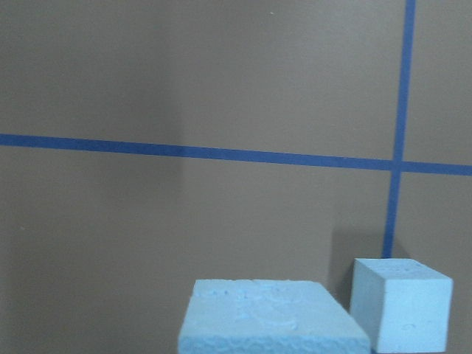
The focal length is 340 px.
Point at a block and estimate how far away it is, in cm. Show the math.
Pixel: (245, 316)
Endpoints: (185, 316), (349, 316)
Span in the image = 349 - 185 = 164 px
Real span ~ 5.1 cm
Distance = focal length * real span / span in the image = 340 * 5.1 / 164 = 10.6 cm
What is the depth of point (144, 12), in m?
0.296
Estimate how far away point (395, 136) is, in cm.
32.3
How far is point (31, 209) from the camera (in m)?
0.298
